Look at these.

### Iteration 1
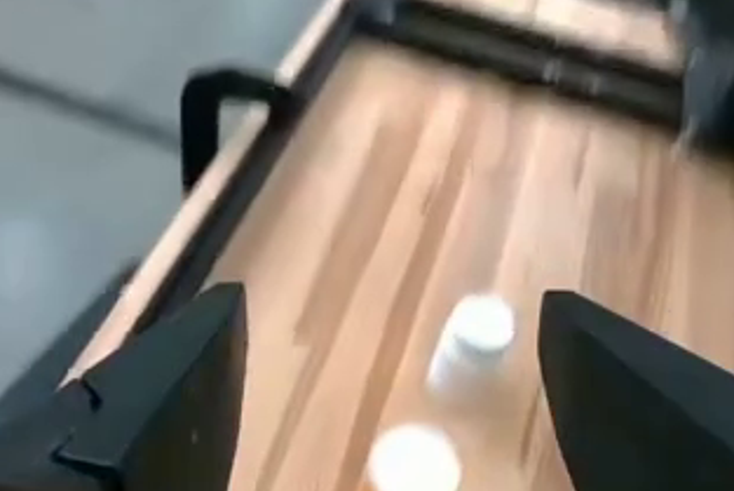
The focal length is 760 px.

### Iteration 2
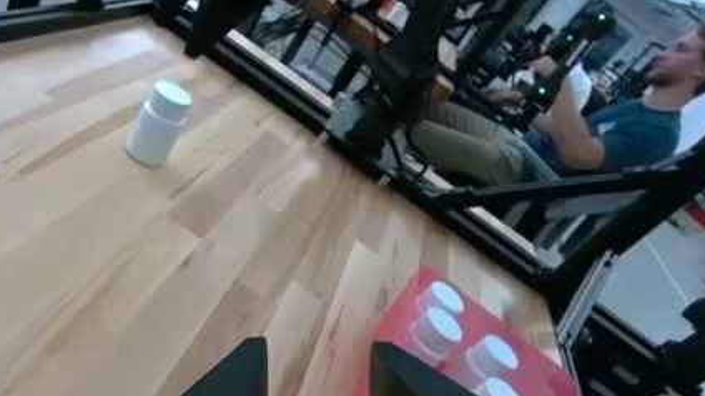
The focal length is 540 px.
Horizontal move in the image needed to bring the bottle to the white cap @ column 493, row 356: right.
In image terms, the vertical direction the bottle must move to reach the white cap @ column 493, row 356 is down.
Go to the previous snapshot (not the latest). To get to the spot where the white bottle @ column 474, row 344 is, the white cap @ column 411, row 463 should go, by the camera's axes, 40 mm right, 49 mm up and 50 mm forward.
